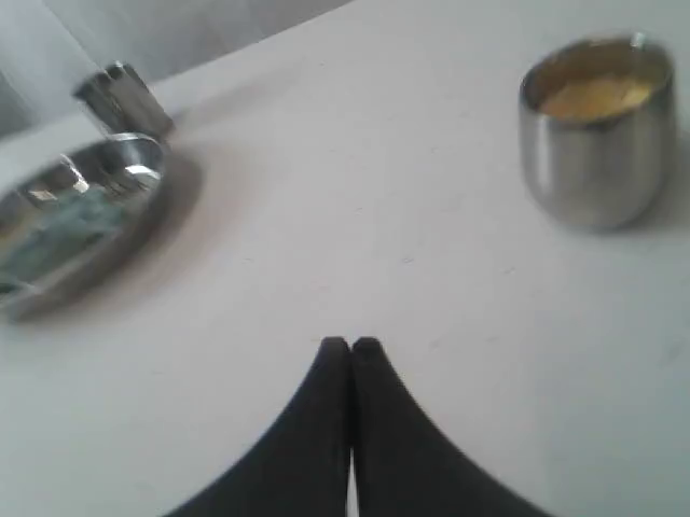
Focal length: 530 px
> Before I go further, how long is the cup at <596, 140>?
4.0 in
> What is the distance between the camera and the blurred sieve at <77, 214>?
19.1 in
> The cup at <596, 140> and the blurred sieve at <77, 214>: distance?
17.0 in
